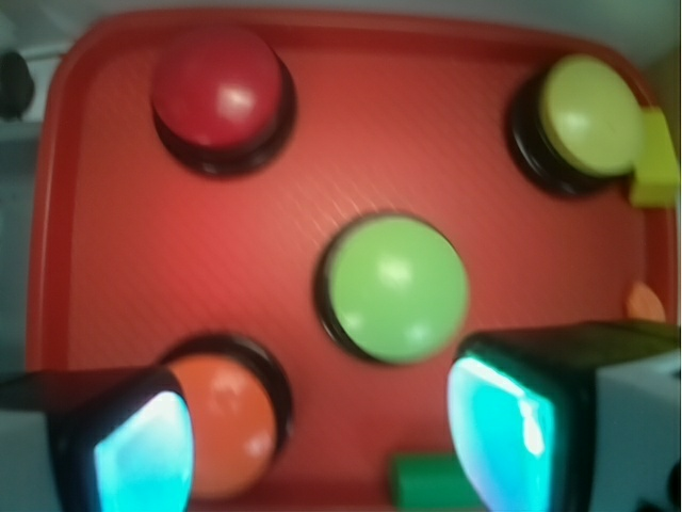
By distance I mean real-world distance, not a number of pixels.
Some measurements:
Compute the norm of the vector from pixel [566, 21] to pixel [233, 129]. about 21.6cm
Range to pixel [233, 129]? about 18.2cm
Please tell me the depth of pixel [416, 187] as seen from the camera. about 21.6cm
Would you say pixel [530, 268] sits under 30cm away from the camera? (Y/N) Y
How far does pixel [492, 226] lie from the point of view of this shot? about 21.5cm
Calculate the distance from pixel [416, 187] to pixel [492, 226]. about 5.4cm
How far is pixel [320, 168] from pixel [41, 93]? about 20.0cm
